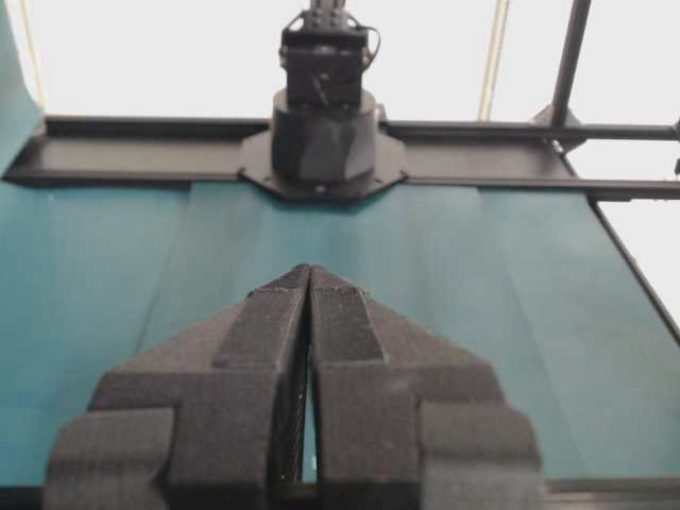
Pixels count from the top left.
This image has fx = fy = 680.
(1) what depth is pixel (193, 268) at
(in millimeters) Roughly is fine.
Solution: 586
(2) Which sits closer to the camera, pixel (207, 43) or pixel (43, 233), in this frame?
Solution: pixel (43, 233)
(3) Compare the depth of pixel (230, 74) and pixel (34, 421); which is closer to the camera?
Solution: pixel (34, 421)
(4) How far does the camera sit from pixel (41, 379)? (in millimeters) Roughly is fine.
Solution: 460
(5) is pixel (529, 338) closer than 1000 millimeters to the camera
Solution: Yes
